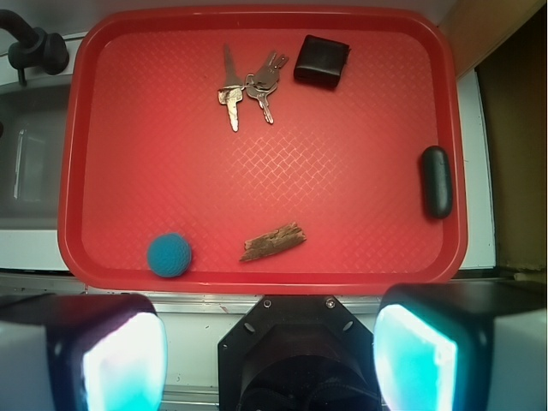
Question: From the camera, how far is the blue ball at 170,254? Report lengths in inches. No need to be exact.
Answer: 11

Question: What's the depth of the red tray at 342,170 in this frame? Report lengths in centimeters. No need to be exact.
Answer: 31

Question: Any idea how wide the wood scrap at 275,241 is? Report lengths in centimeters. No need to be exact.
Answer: 2

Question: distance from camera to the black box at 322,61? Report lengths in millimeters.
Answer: 303

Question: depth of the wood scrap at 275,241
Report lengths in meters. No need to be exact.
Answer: 0.29

